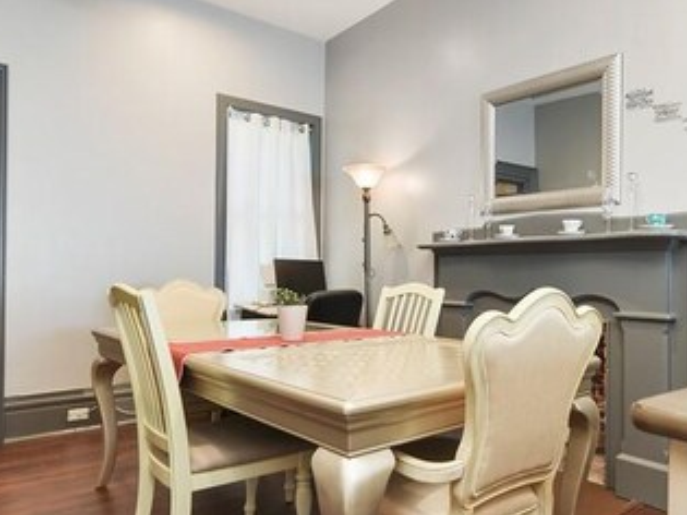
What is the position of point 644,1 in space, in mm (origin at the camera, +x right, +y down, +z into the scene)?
(1426, -1206, 2531)

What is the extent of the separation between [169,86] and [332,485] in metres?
3.54

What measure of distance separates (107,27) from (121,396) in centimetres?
241

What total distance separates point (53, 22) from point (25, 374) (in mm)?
2148

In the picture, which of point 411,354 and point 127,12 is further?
point 127,12

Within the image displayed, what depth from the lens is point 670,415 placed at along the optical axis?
0.55m

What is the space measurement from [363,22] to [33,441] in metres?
3.63

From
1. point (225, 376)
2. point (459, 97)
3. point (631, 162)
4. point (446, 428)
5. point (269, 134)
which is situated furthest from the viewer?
point (269, 134)

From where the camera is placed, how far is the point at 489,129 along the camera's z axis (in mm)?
3316

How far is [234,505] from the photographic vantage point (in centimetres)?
258

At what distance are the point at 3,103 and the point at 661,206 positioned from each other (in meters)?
3.65

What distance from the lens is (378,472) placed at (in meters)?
1.25

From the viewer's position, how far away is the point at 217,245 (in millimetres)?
4326

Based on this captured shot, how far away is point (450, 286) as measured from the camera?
11.3 ft

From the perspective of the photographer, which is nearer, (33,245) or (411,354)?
(411,354)

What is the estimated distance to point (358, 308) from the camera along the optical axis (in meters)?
3.81

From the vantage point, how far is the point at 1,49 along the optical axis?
11.7ft

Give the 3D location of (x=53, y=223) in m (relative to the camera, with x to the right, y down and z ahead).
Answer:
(-1.74, -0.21, 3.70)

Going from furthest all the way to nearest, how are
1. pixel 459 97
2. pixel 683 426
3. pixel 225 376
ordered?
pixel 459 97 → pixel 225 376 → pixel 683 426

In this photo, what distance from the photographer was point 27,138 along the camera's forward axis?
3630 mm

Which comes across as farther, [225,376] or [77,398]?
[77,398]

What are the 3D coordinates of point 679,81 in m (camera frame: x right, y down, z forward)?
(1.51, -0.79, 2.39)

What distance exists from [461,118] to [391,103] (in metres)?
0.75
